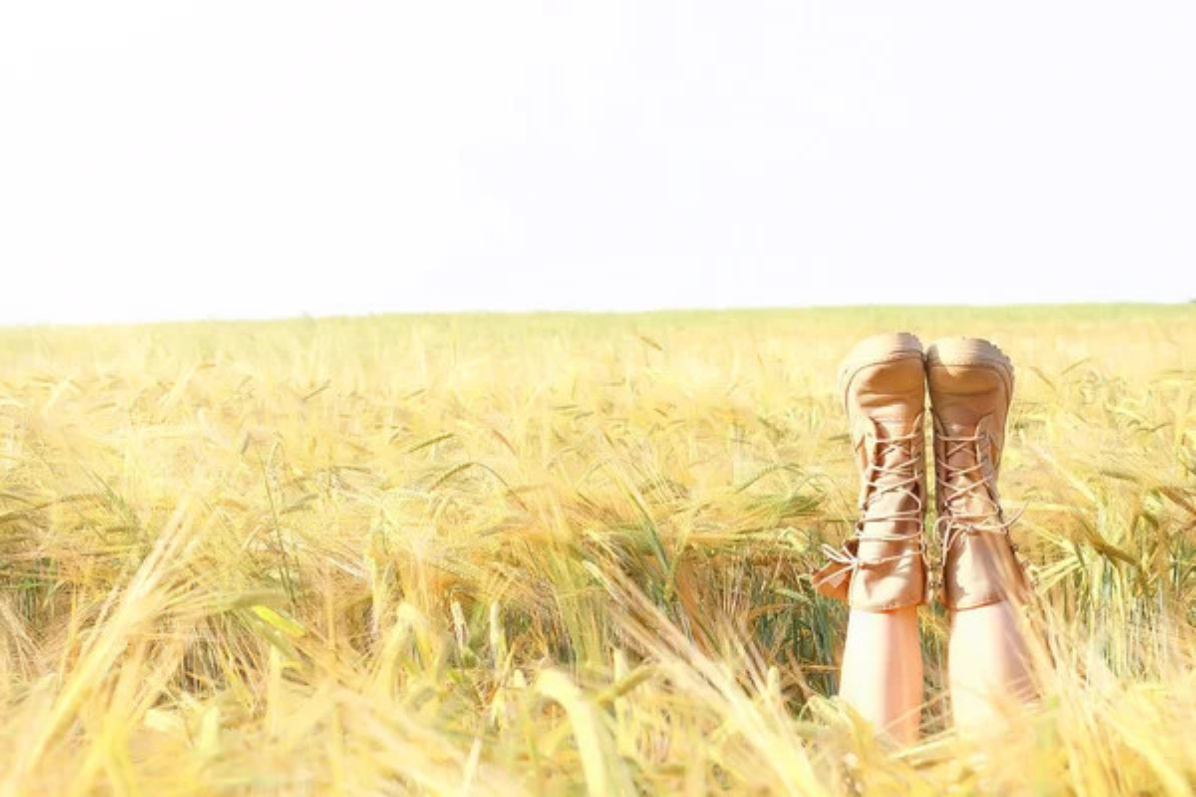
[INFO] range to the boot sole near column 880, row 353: 6ft.
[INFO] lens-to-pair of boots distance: 6ft.
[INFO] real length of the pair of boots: 1ft.
